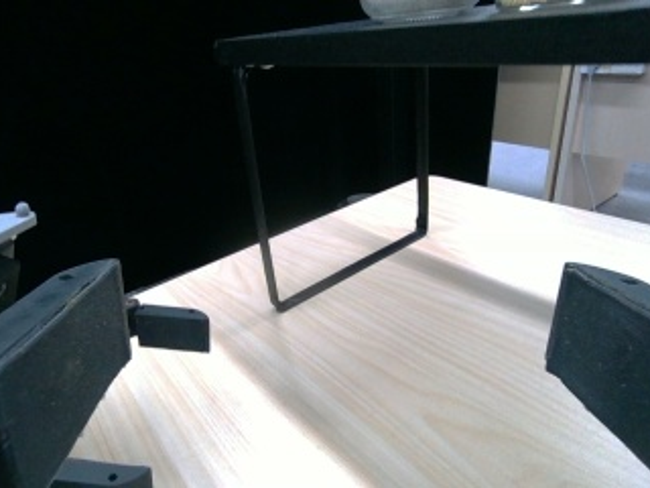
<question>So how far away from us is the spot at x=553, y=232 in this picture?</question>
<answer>Approx. 47.7 centimeters.</answer>
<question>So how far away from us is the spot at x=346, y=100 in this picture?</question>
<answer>Approx. 130.0 centimeters.</answer>
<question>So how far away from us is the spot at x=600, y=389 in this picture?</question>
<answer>Approx. 8.0 centimeters.</answer>
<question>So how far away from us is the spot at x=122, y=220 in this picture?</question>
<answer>Approx. 123.3 centimeters.</answer>
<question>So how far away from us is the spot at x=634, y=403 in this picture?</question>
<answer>Approx. 7.3 centimeters.</answer>
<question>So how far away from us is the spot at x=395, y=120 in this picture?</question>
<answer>Approx. 137.9 centimeters.</answer>
